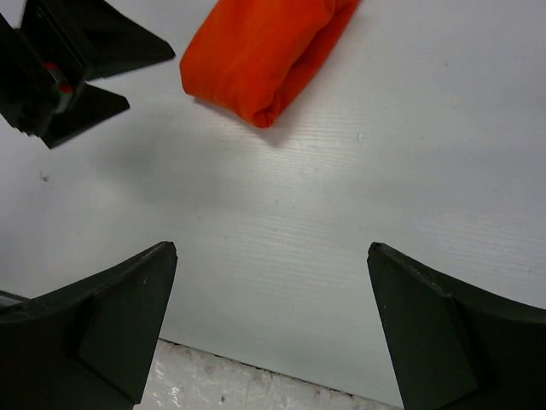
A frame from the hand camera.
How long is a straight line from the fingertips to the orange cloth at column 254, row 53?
202 millimeters
